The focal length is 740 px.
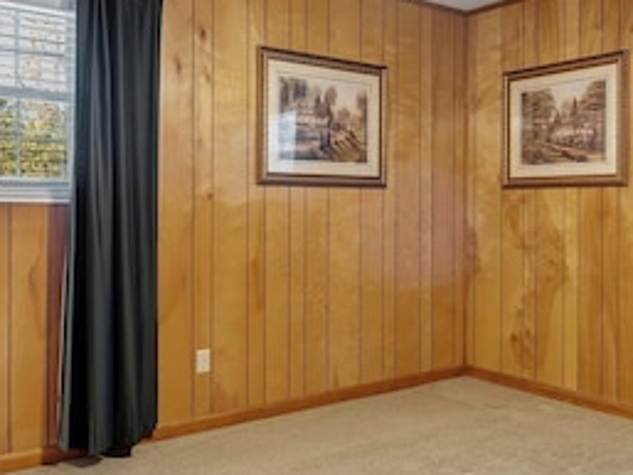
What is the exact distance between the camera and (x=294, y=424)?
13.4ft

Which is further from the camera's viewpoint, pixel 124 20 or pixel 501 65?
pixel 501 65

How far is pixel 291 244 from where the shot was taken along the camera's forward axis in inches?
170

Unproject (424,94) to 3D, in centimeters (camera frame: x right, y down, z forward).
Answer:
(73, -95, 484)

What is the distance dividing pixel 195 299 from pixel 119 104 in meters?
1.08

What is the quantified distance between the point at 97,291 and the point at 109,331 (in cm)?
20

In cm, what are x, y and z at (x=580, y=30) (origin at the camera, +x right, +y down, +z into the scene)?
(158, -124, 425)

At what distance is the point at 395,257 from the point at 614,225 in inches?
54.3

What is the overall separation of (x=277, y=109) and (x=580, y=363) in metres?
2.32

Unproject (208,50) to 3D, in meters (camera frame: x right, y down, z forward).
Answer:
(-0.55, -0.99, 3.96)

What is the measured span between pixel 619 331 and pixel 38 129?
3.20m

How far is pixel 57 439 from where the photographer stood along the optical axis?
353cm

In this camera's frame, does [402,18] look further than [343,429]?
Yes

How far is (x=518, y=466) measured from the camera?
3284 millimetres

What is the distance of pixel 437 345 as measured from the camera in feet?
16.2

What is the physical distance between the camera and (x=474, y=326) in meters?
5.06

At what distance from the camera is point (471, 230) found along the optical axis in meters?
5.05

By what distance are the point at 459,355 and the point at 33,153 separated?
3009mm

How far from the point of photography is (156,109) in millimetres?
3663

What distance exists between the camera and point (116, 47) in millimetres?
3539

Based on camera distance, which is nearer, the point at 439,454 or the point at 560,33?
the point at 439,454
